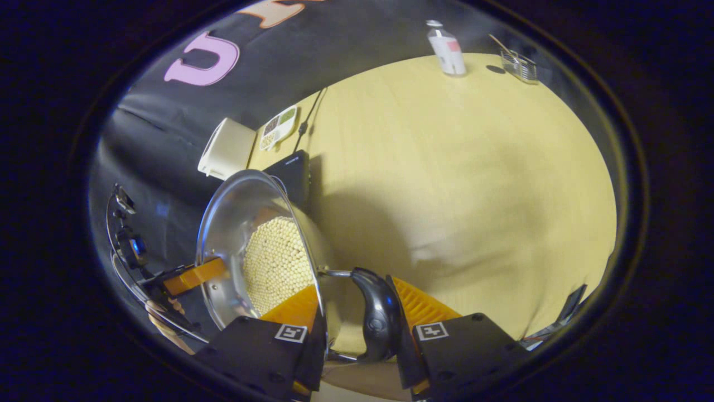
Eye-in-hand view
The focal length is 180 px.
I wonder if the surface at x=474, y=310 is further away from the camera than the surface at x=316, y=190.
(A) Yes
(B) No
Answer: B
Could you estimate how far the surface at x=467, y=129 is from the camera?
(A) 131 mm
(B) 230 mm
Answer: B
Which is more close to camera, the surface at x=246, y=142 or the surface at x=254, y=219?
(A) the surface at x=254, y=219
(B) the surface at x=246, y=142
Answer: A
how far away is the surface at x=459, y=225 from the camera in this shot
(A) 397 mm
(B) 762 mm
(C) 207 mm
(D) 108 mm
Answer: C
